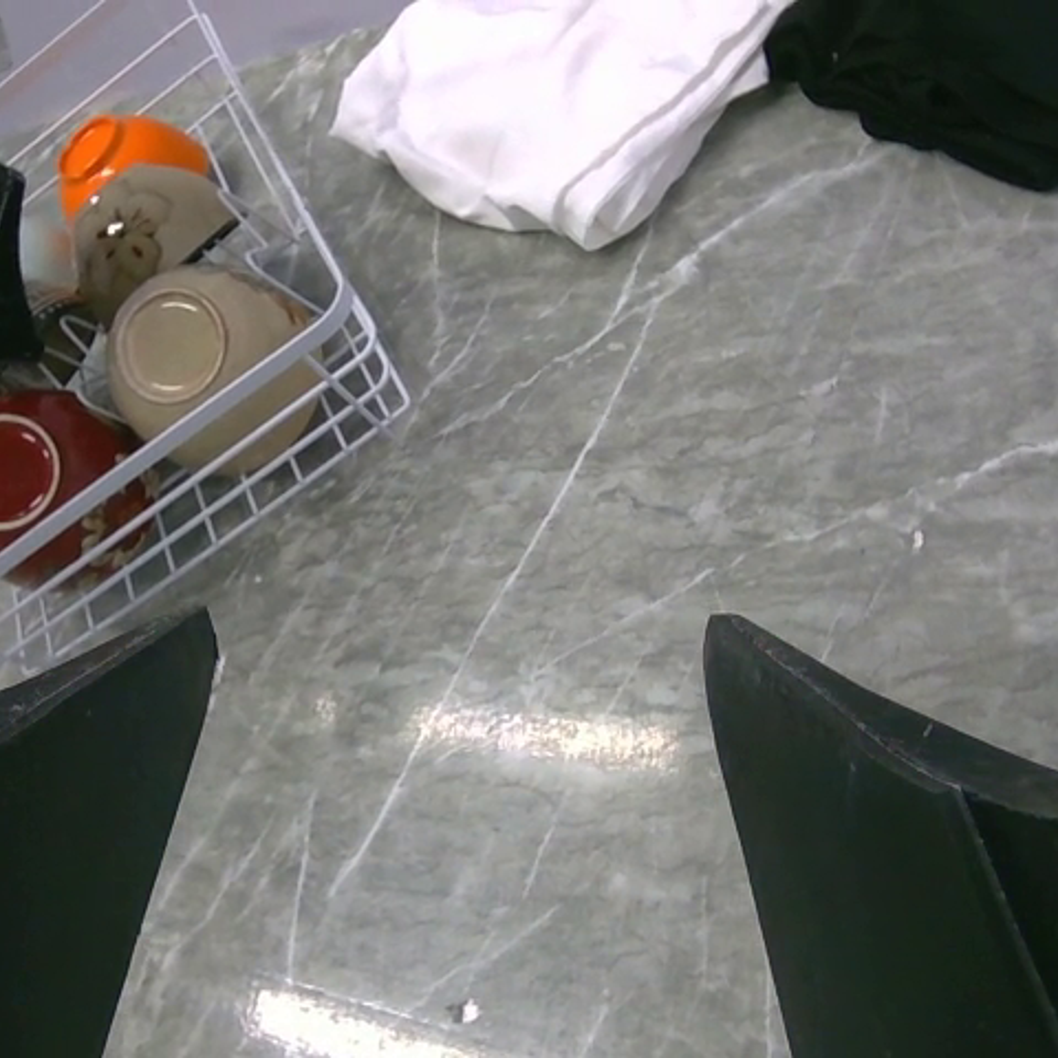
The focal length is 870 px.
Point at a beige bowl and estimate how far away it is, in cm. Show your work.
Location: (150, 221)
Opposite edges: (79, 276), (205, 179)
Apparent span = √((205 − 79)² + (276 − 179)²) = 159 px
True span ≈ 9.0 cm
Depth = focal length × true span ÷ apparent span = 870 × 9.0 ÷ 159 = 49.2 cm
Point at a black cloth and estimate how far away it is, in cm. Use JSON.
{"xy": [1028, 89], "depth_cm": 38.0}
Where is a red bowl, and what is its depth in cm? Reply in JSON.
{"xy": [34, 446], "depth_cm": 43.7}
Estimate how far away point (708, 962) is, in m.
0.321
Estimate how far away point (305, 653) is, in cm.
44.9
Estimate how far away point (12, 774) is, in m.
0.089
